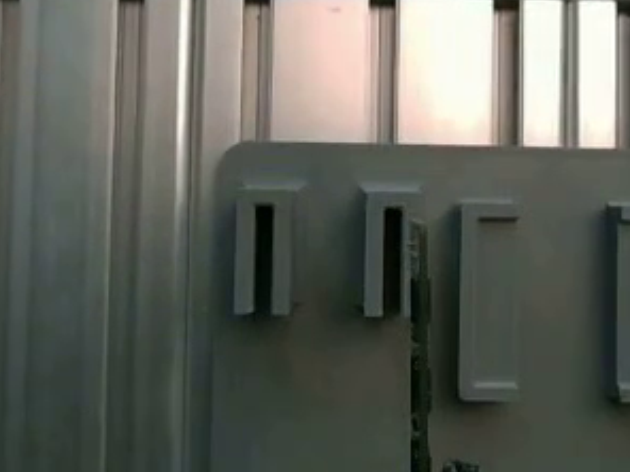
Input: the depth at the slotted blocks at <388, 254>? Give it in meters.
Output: 0.243 m
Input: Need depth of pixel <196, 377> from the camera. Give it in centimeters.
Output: 26.7 cm
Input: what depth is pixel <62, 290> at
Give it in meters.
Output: 0.267 m
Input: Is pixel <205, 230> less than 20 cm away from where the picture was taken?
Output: No
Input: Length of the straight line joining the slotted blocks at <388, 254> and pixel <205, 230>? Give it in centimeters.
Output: 6.0 cm
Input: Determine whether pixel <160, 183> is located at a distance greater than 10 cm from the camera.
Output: Yes
